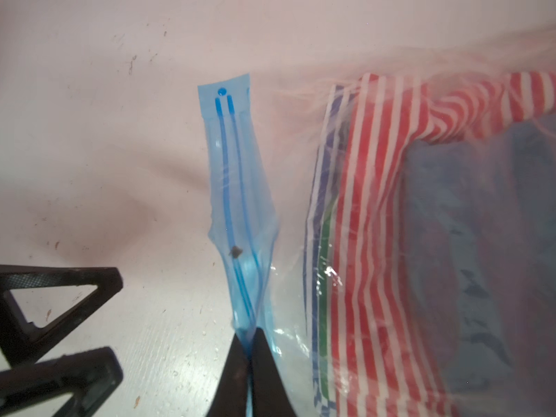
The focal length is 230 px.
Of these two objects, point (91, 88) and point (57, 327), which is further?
point (91, 88)

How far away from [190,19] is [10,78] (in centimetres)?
25.5

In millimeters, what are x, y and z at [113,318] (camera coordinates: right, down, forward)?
(-150, 94, 195)

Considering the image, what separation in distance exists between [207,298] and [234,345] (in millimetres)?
123

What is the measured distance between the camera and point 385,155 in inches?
7.46

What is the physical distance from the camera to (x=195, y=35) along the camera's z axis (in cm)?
24.7

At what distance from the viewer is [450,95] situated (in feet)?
0.668

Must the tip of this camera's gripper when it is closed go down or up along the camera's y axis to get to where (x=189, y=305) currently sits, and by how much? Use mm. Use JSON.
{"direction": "down", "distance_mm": 27}

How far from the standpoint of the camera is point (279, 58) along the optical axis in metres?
0.231

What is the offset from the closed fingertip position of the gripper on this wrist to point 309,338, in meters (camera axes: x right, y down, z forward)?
(0.035, 0.044, 0.091)

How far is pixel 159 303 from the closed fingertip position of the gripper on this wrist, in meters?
0.140

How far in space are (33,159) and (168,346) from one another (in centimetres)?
25.4

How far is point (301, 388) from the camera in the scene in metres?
0.180

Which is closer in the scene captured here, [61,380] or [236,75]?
[61,380]

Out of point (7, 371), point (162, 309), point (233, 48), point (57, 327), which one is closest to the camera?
point (7, 371)

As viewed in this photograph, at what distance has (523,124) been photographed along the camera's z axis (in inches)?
6.94

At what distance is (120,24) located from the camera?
0.262 meters

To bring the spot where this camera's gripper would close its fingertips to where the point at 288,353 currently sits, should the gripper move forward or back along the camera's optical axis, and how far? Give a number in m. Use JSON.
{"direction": "forward", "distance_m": 0.092}

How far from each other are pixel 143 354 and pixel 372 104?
0.912 ft

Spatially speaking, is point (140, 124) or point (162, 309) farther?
point (140, 124)

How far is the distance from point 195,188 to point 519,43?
28.6 centimetres

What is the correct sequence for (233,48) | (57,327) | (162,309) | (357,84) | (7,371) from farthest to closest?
(233,48)
(357,84)
(162,309)
(57,327)
(7,371)

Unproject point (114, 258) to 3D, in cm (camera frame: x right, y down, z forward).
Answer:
(-15.6, 4.5, 20.5)

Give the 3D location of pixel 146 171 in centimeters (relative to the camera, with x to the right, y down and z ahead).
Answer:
(-13.3, -3.5, 22.0)

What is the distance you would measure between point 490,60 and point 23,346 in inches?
15.32

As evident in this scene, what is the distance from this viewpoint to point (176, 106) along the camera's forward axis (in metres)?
0.231

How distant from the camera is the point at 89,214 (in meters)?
0.216
